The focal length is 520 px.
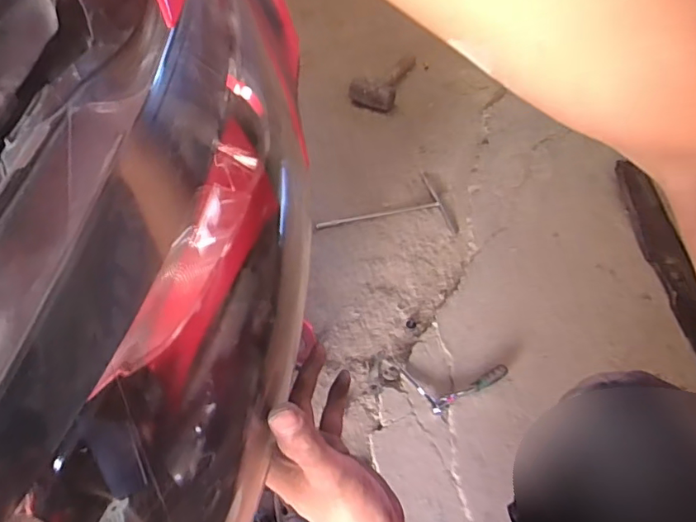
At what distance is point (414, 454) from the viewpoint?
867 millimetres

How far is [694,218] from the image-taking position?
0.22 m

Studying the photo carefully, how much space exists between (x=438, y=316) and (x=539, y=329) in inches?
7.24

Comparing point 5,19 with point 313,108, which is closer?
point 5,19

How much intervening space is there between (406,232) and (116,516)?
0.96 m

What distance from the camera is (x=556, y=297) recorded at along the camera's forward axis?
1.03 meters

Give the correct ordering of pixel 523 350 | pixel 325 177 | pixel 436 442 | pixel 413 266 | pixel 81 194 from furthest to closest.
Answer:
pixel 325 177
pixel 413 266
pixel 523 350
pixel 436 442
pixel 81 194

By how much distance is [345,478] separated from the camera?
0.31m

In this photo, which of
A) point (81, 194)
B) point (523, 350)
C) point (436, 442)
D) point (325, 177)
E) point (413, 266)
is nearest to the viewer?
point (81, 194)

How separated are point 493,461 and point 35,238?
2.746 feet

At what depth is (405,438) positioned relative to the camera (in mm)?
885

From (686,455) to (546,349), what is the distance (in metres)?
0.57

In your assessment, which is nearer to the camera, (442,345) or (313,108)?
(442,345)

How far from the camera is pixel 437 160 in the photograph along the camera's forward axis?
132.7 centimetres

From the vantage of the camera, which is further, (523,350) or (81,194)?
(523,350)

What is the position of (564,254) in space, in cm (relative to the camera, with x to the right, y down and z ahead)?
(43.4, -1.2, 107.9)

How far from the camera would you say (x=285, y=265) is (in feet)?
1.24

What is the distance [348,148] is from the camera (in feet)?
4.69

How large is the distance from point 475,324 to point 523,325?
0.09 m

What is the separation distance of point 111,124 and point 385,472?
76.4 cm

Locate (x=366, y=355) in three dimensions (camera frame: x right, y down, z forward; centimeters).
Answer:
(3.4, 17.9, 99.4)

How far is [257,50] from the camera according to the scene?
0.40m

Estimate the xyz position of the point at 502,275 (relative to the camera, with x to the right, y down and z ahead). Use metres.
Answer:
(0.315, 0.030, 1.091)
